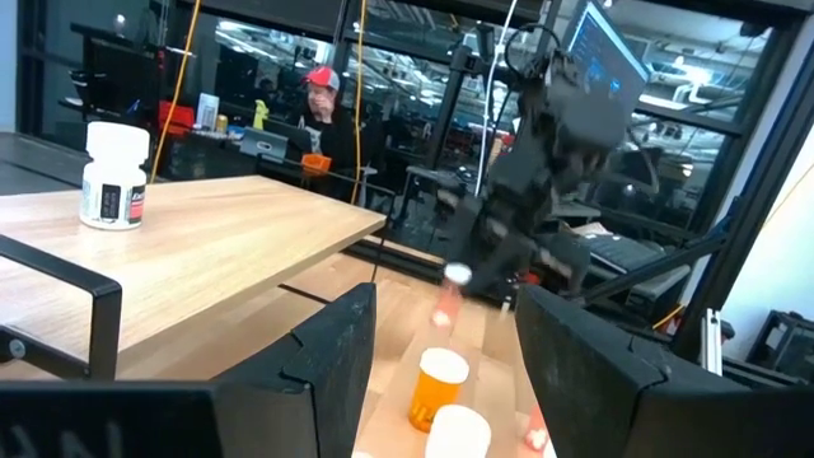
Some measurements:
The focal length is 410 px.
After a top-bottom mirror of this image, would the white labelled bottle at 115,178 sit in the right or left half?

Left.

Is 'go right' good advice for getting the gripper to the white cap at 117,140, judging by the camera view?

No.

To centre the white labelled bottle at 115,178 in the next shot, should the wrist yaw right or left?

Left.

